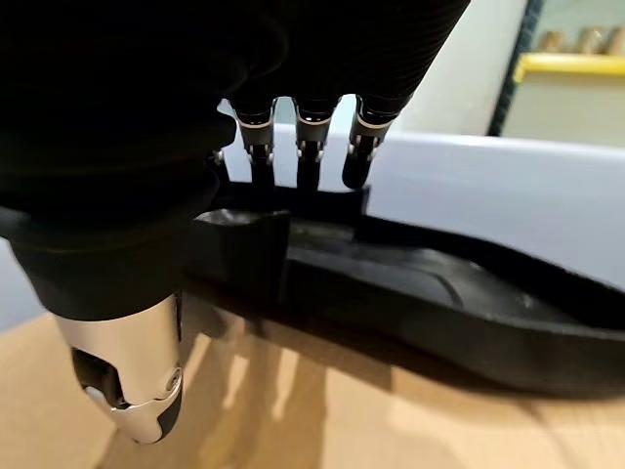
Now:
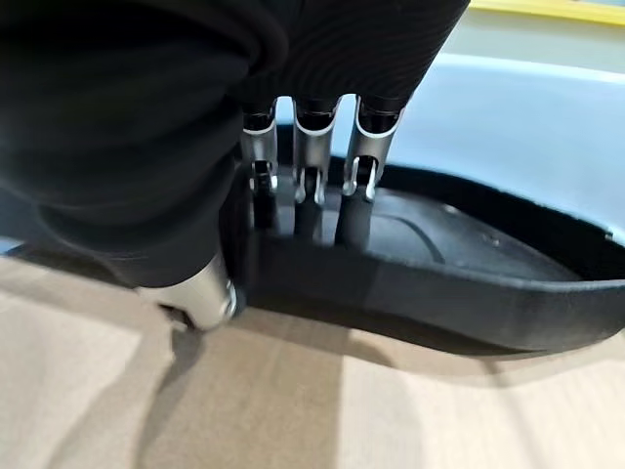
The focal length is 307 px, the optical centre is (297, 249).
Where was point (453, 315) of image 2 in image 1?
[450, 332]
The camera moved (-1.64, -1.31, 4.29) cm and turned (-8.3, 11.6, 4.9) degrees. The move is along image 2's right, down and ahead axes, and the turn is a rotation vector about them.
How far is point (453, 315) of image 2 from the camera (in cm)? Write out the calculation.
Same point in image 1: (450, 332)
Lens distortion: small
With the camera's turn undone = (450, 332) rotated by (8.3, -11.6, -4.9) degrees = (380, 272)
Shift in x = 380 - 453 = -73 px
Pixels from centre = 380 - 297 = 83 px
Depth = (focal length × move right - pixels from centre × move ahead) / shift = (307 × (-1.64) - 83 × 4.29) / (-73) = (-503.48 - 356.07) / (-73) = -859.55 / (-73) = 11.8 cm
